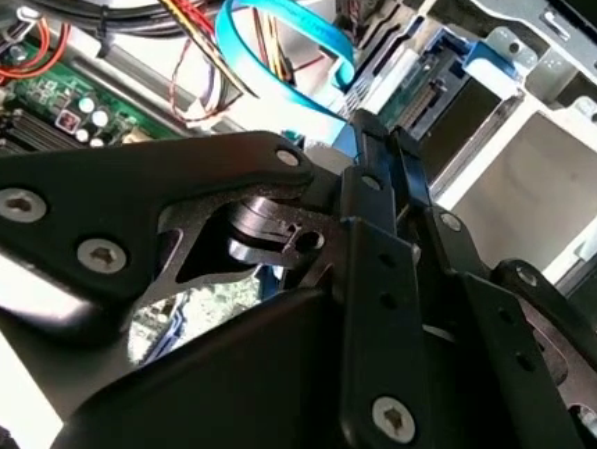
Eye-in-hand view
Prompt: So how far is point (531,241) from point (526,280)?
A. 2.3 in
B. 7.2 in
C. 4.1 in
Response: C

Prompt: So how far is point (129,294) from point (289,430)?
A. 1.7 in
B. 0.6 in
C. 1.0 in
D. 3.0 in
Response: C

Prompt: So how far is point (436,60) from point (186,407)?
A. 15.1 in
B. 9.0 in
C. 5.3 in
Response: C

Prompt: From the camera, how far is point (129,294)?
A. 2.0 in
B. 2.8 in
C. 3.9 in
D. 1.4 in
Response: B

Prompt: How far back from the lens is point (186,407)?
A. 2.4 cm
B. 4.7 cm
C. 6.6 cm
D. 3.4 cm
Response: C

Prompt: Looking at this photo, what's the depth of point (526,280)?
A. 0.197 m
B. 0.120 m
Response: B

